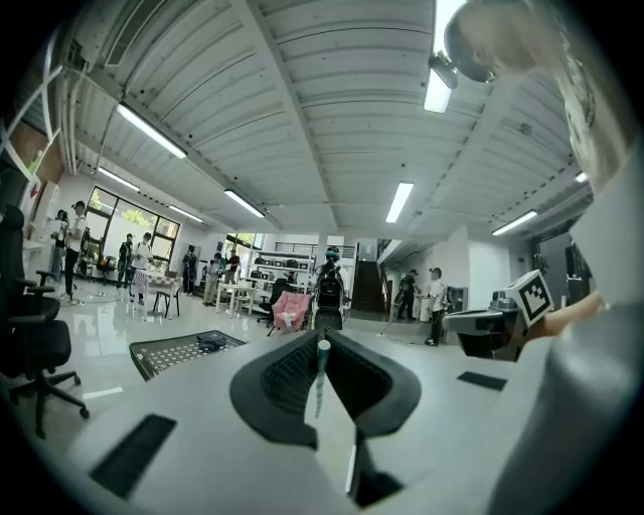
* **the point at (443, 147) observed depth (metres):** 1.41
* **the point at (307, 141) z-depth (metres):** 1.56
* **lens-to-point at (277, 295) distance (metres):** 3.75
* **depth order the point at (442, 221) vs the point at (237, 158) - farther:** point at (442, 221)
* **Distance (the point at (443, 147), the point at (277, 295)) (metres):** 4.34
* **the point at (187, 192) depth value (metres):** 2.99
* **the point at (339, 202) camera depth (metres):** 2.85
